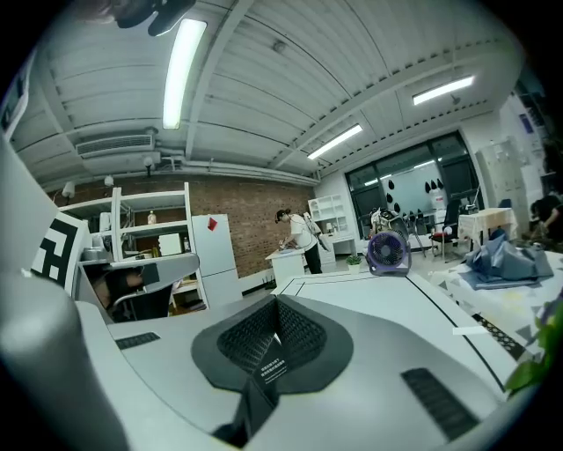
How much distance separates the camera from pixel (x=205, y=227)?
Around 181.6 centimetres.
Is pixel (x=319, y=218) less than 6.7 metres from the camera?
yes
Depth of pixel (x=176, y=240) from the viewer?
Roughly 153.6 centimetres from the viewpoint.
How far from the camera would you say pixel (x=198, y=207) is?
Roughly 235.7 centimetres.
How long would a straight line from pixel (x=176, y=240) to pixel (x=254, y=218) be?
Around 178.2 centimetres.
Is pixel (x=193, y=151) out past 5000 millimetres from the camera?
no
